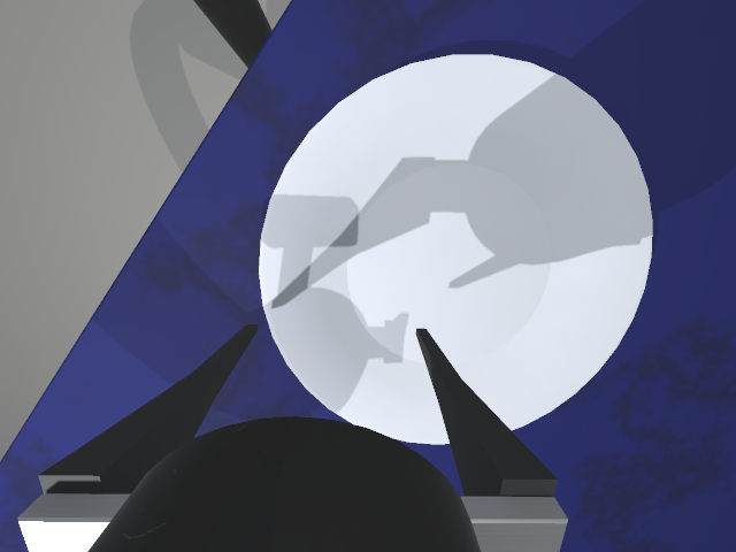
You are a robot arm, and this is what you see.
Can you measure the plate at pixel 455,244 to the spot at 102,497? No need to be exact. Tell me briefly.

Somewhere around 190 mm.

Can you measure the spot at 644,400 to the spot at 46,117? No need to be exact. Tell me briefly.

Somewhere around 1400 mm.

Can you measure the spot at 626,144 to the spot at 363,76? No need to be exact. Tell me briefly.

Somewhere around 152 mm.

Can you measure the spot at 625,312 to the spot at 71,213? No need to be exact. Tell me briefly.

Somewhere around 1317 mm.

In this picture, how far from the camera is the spot at 363,76? No need to be exact. Tell me briefly.

Looks like 179 mm.

quick check: the spot at 102,497 or the plate at pixel 455,244 closer to cam? Answer in a sentence.

The spot at 102,497 is the nearer one.

Camera-to-spot at 644,400 range? No need to be exact. Answer in a sentence.

It's roughly 248 mm from the lens.

Between the spot at 626,144 and the spot at 71,213, which is nearer the lens? Tell me briefly.

Closer: the spot at 626,144

